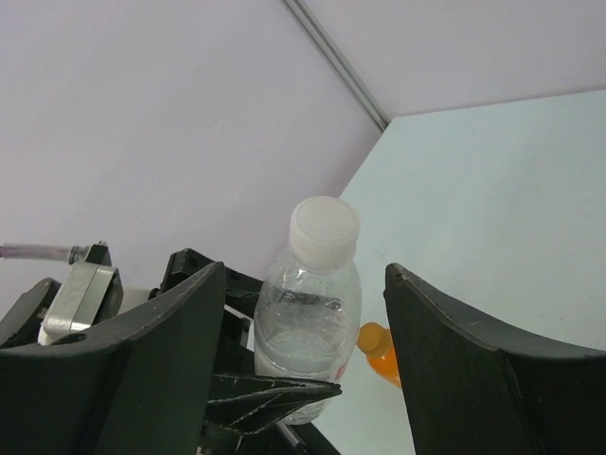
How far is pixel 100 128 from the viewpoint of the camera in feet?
2.26

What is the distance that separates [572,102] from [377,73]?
16.57 inches

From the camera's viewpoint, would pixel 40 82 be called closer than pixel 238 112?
Yes

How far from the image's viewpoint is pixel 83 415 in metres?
0.06

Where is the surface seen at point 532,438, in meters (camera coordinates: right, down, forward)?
(0.035, 0.032, 0.057)

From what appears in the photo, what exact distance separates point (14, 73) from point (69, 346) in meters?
0.76

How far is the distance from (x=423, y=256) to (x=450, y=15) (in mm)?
437

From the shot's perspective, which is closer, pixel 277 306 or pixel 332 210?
pixel 332 210

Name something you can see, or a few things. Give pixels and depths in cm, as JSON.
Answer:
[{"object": "orange bottle", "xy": [379, 351], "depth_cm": 45.3}]

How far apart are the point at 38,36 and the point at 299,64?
51.2 centimetres

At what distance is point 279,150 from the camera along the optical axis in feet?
2.90

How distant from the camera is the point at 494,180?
0.64m

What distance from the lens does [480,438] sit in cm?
7.1

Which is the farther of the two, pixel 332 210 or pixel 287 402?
pixel 287 402

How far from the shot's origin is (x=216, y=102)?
2.595 ft

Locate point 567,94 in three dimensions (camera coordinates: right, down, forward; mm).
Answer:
(461, -240, 648)

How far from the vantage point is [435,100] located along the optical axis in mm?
856

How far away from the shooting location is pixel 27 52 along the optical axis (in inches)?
24.30
